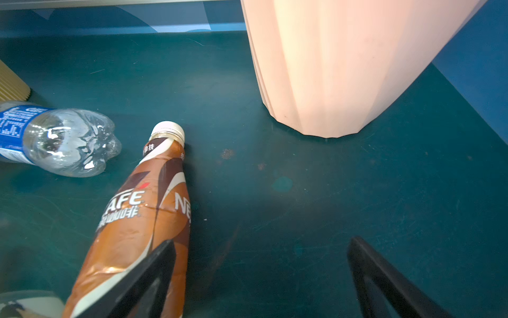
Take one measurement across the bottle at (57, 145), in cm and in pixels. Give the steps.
True size: about 5.4 cm
Edges: (54, 172), (62, 109)
Size in pixels = sqrt((62 - 54)^2 + (172 - 109)^2) = 64 px
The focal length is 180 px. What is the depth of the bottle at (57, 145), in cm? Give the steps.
Distance from the camera = focal length * true size / size in pixels = 180 * 5.4 / 64 = 15.2 cm
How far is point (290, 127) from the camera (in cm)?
21.6
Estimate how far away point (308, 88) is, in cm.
14.6
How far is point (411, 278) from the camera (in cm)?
12.8
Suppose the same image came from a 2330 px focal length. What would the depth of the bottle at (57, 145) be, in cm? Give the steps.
Distance from the camera = focal length * true size / size in pixels = 2330 * 5.4 / 64 = 196.6 cm
